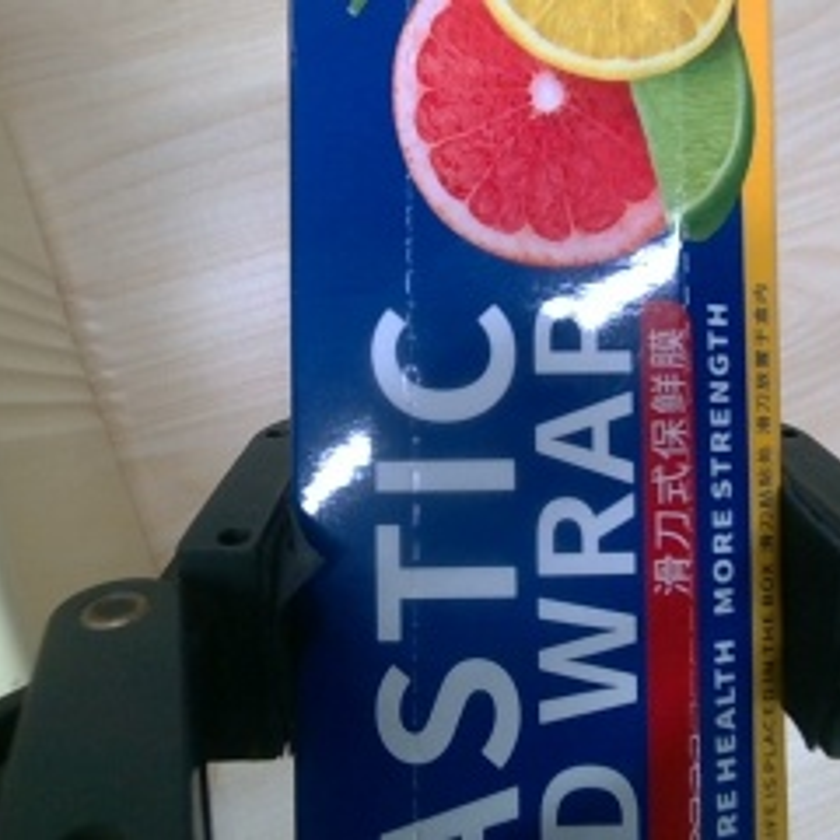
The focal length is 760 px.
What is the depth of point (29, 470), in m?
0.188
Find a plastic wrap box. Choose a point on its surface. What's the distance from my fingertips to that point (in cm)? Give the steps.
Where the fingertips would meet: pixel (517, 470), depth: about 11.4 cm
Plastic wrap box: pixel (533, 456), depth: about 8.1 cm
Ahead = object depth - fingertip depth = 8.1 - 11.4 = -3.3 cm
Right of the fingertips: about -0.1 cm
Down from the fingertips: about -0.4 cm
Straight-line distance = sqrt(ahead^2 + right^2 + down^2) = sqrt((-3.3)^2 + (-0.1)^2 + (-0.4)^2) = 3.3 cm
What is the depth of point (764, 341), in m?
0.083
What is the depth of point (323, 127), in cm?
8.2
